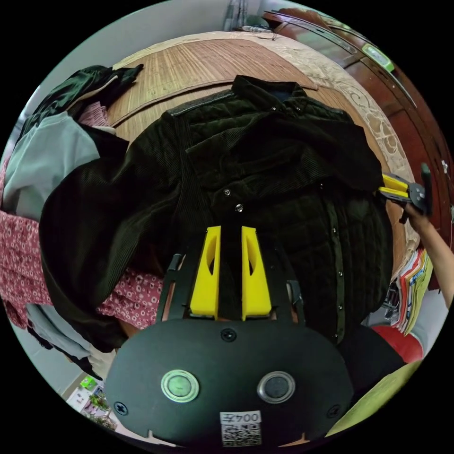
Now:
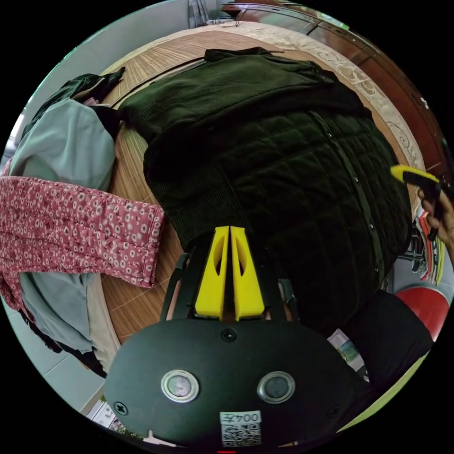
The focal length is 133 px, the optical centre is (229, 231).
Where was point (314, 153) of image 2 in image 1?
[312, 253]
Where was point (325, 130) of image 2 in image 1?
[331, 224]
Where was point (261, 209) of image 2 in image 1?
hidden
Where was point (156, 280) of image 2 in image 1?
hidden
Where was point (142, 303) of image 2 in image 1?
hidden
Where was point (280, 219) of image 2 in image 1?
hidden
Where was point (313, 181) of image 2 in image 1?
[301, 279]
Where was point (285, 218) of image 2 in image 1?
hidden
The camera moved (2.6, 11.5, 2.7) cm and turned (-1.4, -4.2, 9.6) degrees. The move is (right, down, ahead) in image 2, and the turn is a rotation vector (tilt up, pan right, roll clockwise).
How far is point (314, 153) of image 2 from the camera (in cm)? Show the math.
Same point in image 1: (312, 253)
Lens distortion: too large to triangulate
Estimated depth ≈ 14.4 cm
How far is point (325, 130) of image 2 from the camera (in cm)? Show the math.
Same point in image 1: (331, 224)
Lens distortion: too large to triangulate
Estimated depth ≈ 14.0 cm
